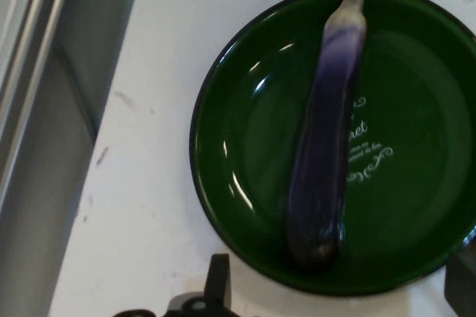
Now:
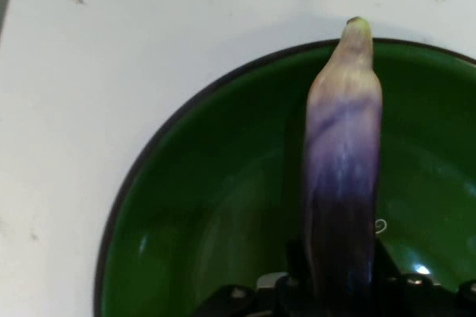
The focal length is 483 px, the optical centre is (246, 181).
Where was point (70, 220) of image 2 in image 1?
[173, 104]
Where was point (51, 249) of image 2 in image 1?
[162, 121]
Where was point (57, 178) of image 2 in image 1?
[166, 79]
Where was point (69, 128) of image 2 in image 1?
[174, 50]
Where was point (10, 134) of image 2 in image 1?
[139, 55]
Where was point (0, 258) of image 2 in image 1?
[133, 127]
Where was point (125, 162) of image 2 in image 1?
[206, 70]
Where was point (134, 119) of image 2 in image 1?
[212, 44]
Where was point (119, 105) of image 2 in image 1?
[204, 35]
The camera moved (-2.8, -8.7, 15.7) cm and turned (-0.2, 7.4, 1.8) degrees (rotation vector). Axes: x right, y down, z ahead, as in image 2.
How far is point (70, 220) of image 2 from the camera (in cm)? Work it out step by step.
Same point in image 1: (173, 104)
Lens distortion: small
Without the rotation = (173, 104) rotated by (0.2, -7.4, -1.8) degrees = (105, 103)
Shift in y = 103 - 220 = -117 px
Pixels from centre = 103 - 181 = -78 px
Depth = (focal length × move down - pixels from centre × move ahead) / shift = (483 × (-8.7) - (-78) × 15.7) / (-117) = (-4202.1 - (-1224.6)) / (-117) = -2977.5 / (-117) = 25.4 cm
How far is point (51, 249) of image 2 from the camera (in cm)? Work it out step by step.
Same point in image 1: (162, 121)
Lens distortion: small
Without the rotation = (162, 121) rotated by (0.2, -7.4, -1.8) degrees = (94, 121)
Shift in y = 121 - 249 = -128 px
Pixels from centre = 121 - 181 = -60 px
Depth = (focal length × move down - pixels from centre × move ahead) / shift = (483 × (-8.7) - (-60) × 15.7) / (-128) = (-4202.1 - (-942)) / (-128) = -3260.1 / (-128) = 25.5 cm
